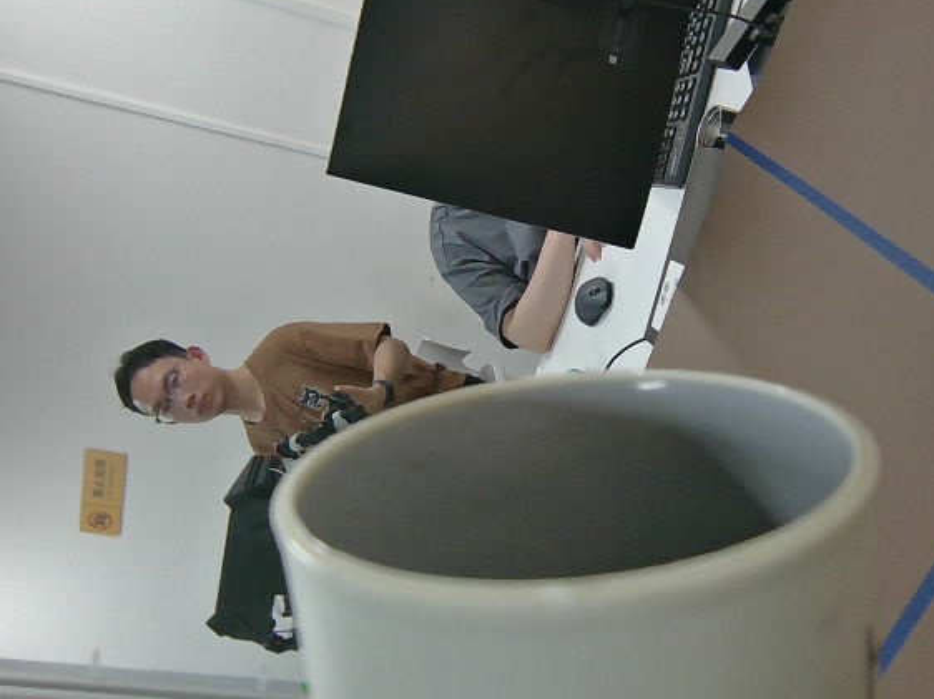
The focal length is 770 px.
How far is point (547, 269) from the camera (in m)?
1.424
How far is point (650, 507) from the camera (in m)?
0.148
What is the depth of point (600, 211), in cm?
78.6
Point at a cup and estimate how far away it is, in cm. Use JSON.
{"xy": [655, 533], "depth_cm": 14.9}
